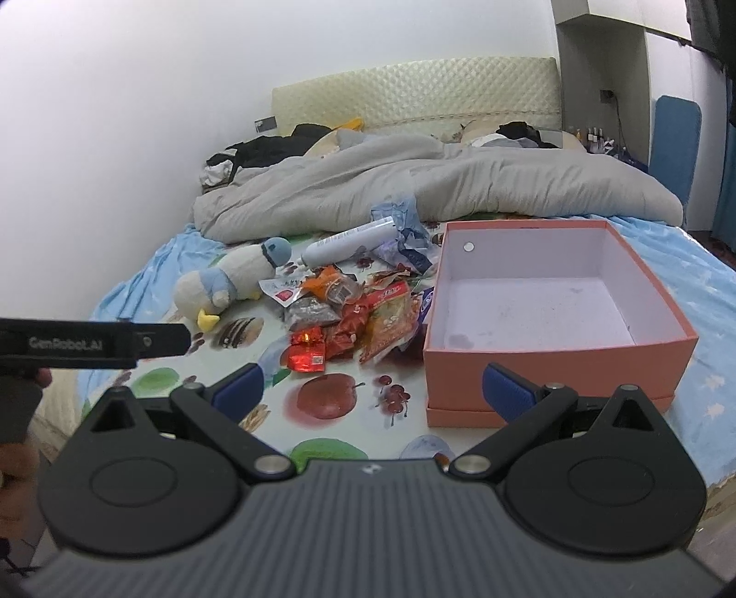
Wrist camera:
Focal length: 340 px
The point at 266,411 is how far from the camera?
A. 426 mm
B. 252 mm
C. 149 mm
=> A
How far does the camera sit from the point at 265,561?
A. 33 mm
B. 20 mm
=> A
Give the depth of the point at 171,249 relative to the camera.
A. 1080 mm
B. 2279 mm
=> A
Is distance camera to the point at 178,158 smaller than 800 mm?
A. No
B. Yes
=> A
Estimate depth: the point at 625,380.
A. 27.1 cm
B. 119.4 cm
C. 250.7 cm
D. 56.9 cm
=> A
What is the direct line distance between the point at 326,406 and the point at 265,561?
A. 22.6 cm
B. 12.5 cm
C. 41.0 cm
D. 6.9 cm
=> C
